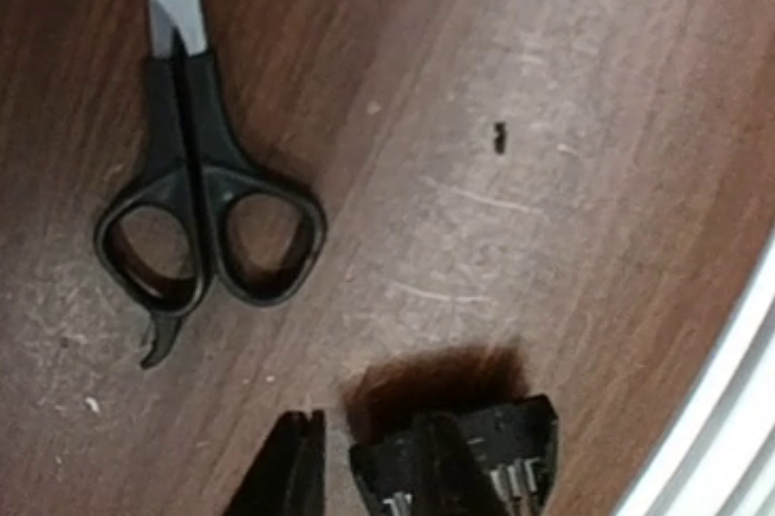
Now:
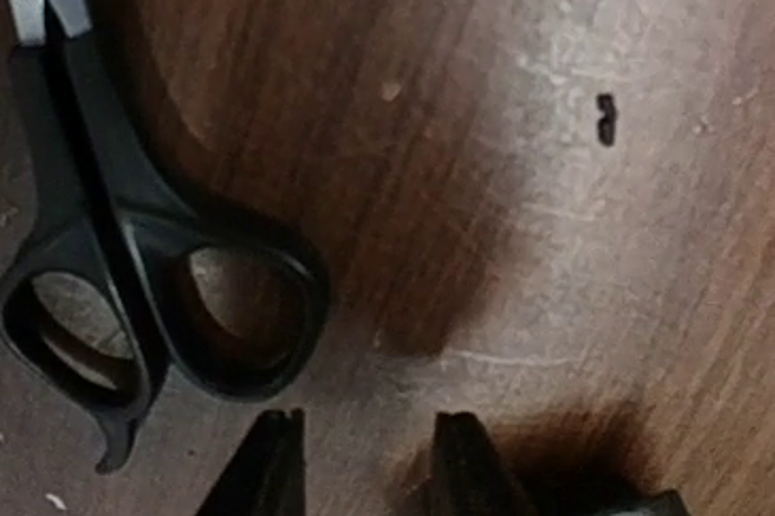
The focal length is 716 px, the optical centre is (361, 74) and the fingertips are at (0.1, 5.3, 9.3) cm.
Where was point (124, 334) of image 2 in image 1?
[187, 253]
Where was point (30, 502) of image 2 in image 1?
[71, 404]
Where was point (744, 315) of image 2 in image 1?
[592, 283]
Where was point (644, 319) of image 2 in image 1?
[522, 275]
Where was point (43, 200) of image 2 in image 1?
[153, 157]
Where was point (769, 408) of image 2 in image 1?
[617, 359]
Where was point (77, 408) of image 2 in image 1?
[138, 309]
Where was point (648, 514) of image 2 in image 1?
[526, 410]
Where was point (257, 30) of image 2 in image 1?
[300, 65]
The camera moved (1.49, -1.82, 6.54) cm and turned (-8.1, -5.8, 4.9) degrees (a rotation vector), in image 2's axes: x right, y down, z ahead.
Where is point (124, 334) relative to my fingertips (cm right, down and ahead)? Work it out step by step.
In image 1: (187, 253)
Lens distortion: large, but it has little effect on this depth
Corrected for the turn = (187, 253) rotated by (8.1, 5.8, -4.9) degrees = (277, 157)
Parallax in y = 157 - 334 = -177 px
Pixels from centre = 157 - 74 = 83 px
Depth = (focal length * move down - pixels from centre * move ahead) / parallax = (716 * (-1.82) - 83 * 6.54) / (-177) = (-1303.12 - 542.82) / (-177) = -1845.94 / (-177) = 10.4 cm
Right of the camera ≈ -3.8 cm
Down from the camera ≈ 4.1 cm
Offset = (right, down, depth) - fingertips = (-3.8, 4.1, 10.4) - (0.1, 5.3, 9.3) = (-3.9, -1.2, 1.1) cm
If I closed now, would that point be between the fingertips? maybe
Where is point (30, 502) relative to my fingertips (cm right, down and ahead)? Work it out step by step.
In image 1: (71, 404)
Lens distortion: too large to triangulate
Estimated depth ≈ 11.6 cm
Right of the camera ≈ -6.7 cm
Down from the camera ≈ 8.6 cm
Offset = (right, down, depth) - fingertips = (-6.7, 8.6, 11.6) - (0.1, 5.3, 9.3) = (-6.8, 3.3, 2.3) cm
If I closed now, would that point be between the fingertips? no
